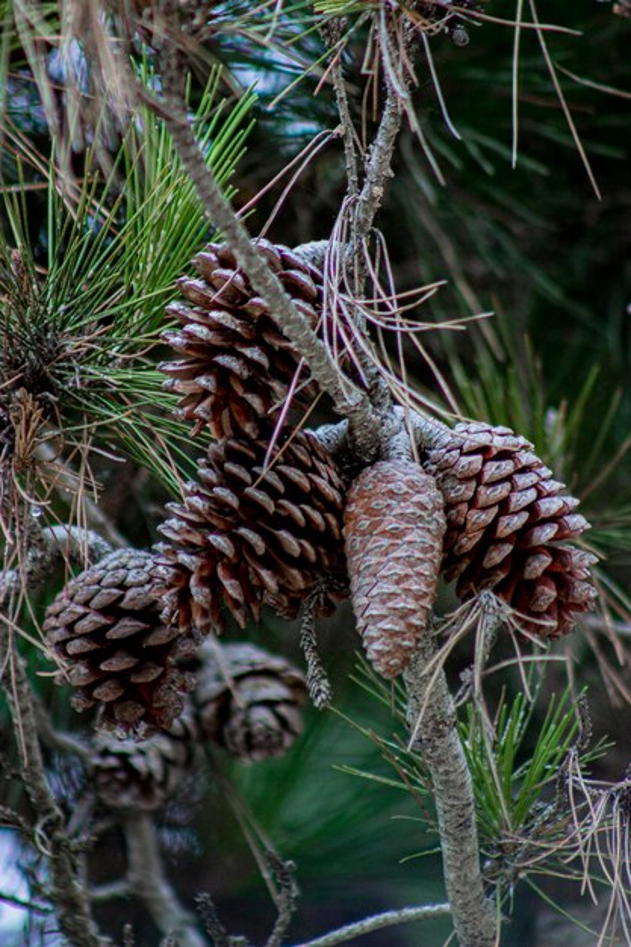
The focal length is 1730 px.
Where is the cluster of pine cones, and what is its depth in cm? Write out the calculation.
Location: (304, 518)
Edges: (59, 595), (559, 486)
Size in pixels = √((559 - 59)² + (595 - 486)²) = 512 px
Actual size ≈ 22.3 cm
Depth = focal length · actual size / size in pixels = 1730 · 22.3 / 512 = 75.3 cm
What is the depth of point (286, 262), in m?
0.748
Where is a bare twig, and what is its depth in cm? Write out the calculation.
Location: (342, 100)
Edges: (332, 18), (354, 195)
Size in pixels = √((354 - 332)² + (195 - 18)²) = 178 px
Actual size ≈ 7.8 cm
Depth = focal length · actual size / size in pixels = 1730 · 7.8 / 178 = 75.8 cm
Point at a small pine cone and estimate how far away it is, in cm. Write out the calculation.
Location: (394, 558)
Edges: (391, 676), (395, 460)
Size in pixels = √((395 - 391)² + (676 - 460)²) = 216 px
Actual size ≈ 9.1 cm
Depth = focal length · actual size / size in pixels = 1730 · 9.1 / 216 = 72.9 cm
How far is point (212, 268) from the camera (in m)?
0.736
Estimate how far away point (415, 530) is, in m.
0.733
